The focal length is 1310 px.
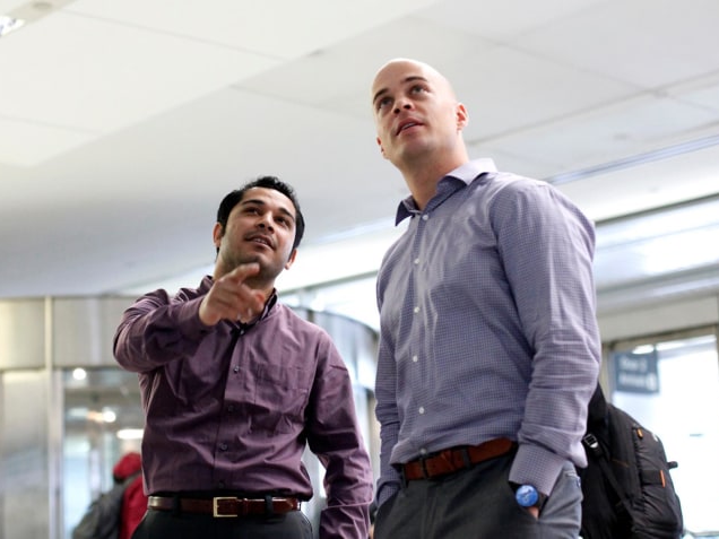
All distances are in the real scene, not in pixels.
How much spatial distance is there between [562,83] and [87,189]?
3.59 meters

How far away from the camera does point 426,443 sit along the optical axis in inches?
97.3

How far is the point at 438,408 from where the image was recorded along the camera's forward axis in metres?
2.47

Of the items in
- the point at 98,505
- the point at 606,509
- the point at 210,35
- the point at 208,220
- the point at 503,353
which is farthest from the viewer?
the point at 208,220

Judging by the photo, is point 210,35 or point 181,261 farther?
point 181,261

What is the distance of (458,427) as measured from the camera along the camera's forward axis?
2.43 m

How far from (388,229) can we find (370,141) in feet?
8.78

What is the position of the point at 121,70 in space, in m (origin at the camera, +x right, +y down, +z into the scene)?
(-1.20, -1.01, 6.62)

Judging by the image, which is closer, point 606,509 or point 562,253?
point 562,253

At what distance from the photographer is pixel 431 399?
2.50m

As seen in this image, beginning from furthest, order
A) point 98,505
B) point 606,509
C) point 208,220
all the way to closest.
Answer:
point 208,220 → point 98,505 → point 606,509

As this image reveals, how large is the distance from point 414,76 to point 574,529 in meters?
1.02

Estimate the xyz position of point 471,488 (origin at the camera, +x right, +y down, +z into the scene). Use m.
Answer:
(0.20, 0.40, 2.38)

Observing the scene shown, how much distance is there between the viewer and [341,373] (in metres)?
3.61

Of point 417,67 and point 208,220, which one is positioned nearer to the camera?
point 417,67

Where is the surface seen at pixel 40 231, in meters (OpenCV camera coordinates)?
(-2.54, -0.31, 10.42)

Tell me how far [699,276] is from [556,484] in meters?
10.6

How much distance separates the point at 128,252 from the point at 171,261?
56 centimetres

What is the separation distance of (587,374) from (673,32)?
15.6 ft

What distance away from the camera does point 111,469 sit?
10.3m

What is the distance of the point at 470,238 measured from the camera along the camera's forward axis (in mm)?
2563

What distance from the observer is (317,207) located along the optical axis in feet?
33.1

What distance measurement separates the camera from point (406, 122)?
8.92ft
